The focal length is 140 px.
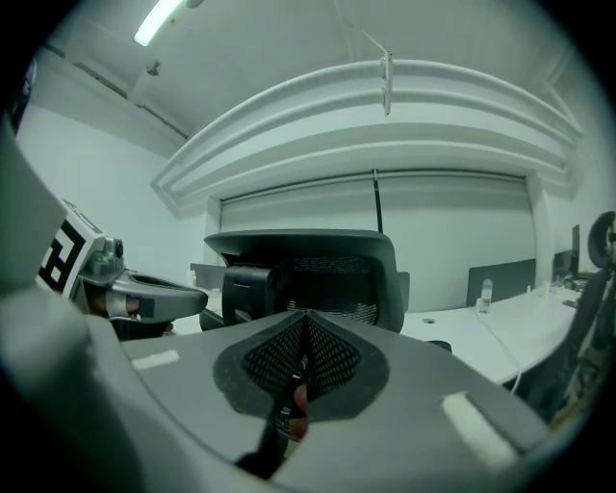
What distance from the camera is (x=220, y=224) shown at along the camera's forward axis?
159.9 centimetres

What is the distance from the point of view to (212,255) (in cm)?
149.4

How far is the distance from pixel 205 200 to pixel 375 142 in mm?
1824

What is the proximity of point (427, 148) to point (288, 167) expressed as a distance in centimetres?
111.9

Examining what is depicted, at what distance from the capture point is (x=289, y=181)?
1.29 meters

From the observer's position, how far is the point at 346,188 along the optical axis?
1.15 m

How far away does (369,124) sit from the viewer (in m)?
0.81

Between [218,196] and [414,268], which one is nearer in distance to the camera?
[414,268]

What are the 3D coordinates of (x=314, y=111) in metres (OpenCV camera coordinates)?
(0.032, -0.818, 0.735)

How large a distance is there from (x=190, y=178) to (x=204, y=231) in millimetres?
711

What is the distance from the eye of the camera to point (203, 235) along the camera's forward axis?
1421 millimetres

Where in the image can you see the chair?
(322, 273)

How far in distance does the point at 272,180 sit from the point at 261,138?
0.39 metres

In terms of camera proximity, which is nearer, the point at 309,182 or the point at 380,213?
the point at 380,213

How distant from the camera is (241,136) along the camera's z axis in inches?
35.77

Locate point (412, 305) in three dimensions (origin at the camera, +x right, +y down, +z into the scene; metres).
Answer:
(0.798, 0.498, 0.933)

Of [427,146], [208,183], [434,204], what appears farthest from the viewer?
[208,183]

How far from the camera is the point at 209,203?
1.47 meters
